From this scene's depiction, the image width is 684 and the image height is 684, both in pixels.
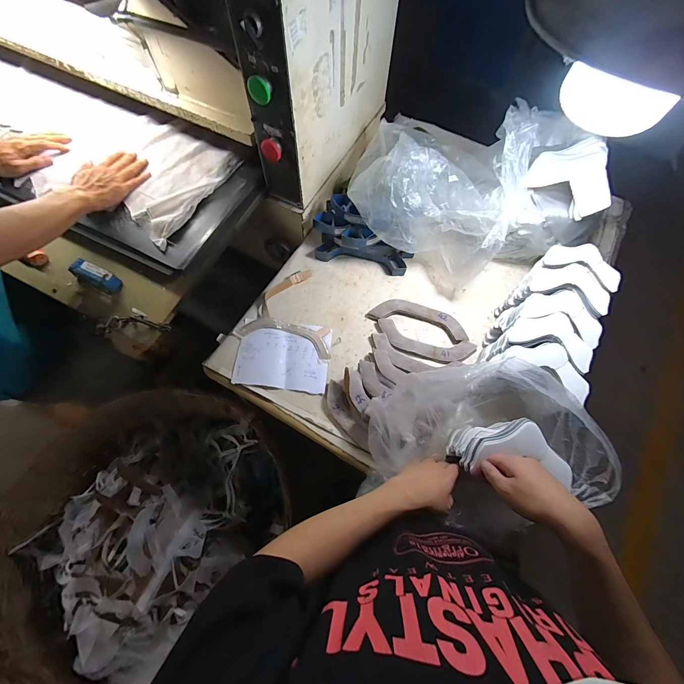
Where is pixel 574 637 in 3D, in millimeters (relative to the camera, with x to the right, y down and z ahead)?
(199, 253, 272)

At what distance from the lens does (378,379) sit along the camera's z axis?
0.671 meters

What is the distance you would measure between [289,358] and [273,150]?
418mm

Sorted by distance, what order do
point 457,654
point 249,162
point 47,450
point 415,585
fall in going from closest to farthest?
point 457,654 < point 415,585 < point 249,162 < point 47,450

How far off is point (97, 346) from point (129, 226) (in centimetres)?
37.1

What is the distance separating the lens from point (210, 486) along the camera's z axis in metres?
0.929

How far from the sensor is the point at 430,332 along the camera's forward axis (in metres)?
0.748

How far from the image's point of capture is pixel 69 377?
80.0 centimetres

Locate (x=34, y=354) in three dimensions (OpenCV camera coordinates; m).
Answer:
(-0.673, 0.027, 0.695)

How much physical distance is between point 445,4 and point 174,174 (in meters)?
1.633

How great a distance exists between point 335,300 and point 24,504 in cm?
103.4

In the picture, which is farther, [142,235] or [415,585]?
[142,235]

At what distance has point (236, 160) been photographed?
73.7cm

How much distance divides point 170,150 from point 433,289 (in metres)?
0.704

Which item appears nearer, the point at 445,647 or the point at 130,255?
the point at 445,647

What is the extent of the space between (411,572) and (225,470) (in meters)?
0.776

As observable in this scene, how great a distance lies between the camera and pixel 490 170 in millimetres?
698

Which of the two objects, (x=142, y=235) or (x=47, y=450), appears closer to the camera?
(x=142, y=235)

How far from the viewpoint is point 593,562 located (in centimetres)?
34.5

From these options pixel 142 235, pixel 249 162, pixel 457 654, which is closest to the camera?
pixel 457 654

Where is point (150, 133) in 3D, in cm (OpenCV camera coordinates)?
(-45.8, -49.6, 75.7)

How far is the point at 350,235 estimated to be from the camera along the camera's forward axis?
2.507 feet

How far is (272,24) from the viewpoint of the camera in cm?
44.6
